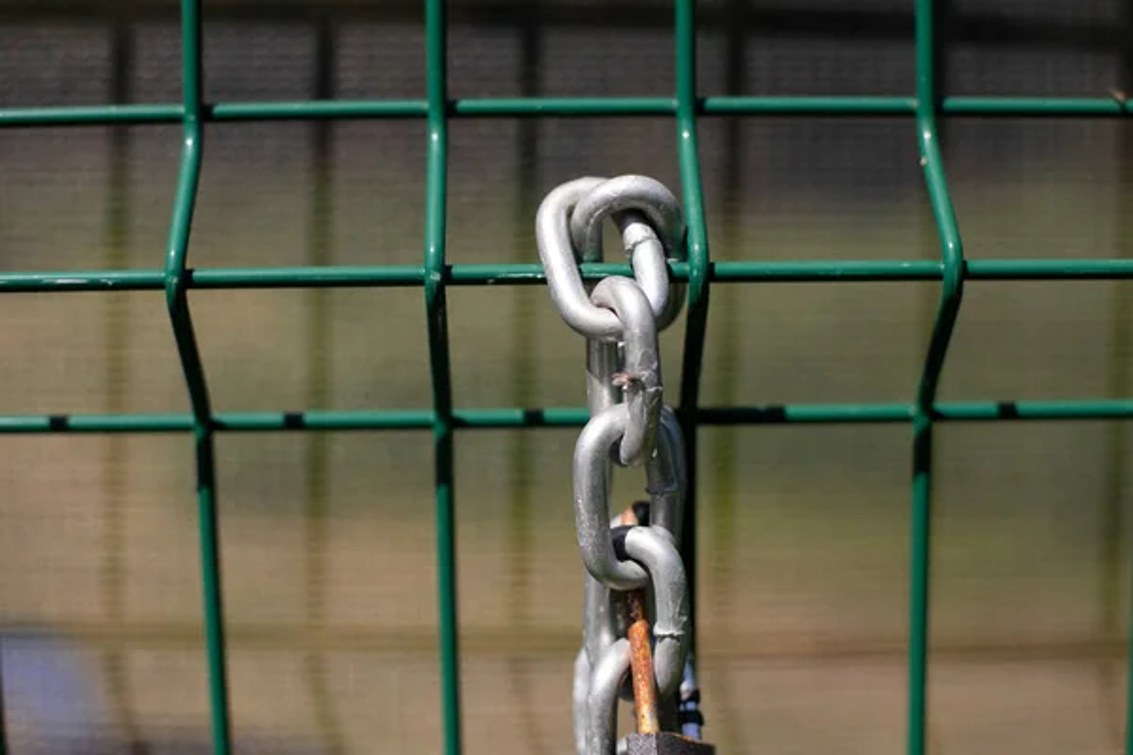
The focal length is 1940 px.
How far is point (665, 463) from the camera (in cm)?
39.1
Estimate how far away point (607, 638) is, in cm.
40.0
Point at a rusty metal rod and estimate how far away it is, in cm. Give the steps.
Pixel: (641, 652)
Endpoints: (627, 508), (648, 733)
Size in pixels = √((648 − 627)² + (733 − 508)²) = 226 px
True size ≈ 4.5 cm
Distance = focal length × true size ÷ size in pixels = 1940 × 4.5 ÷ 226 = 38.6 cm
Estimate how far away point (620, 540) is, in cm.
38.8
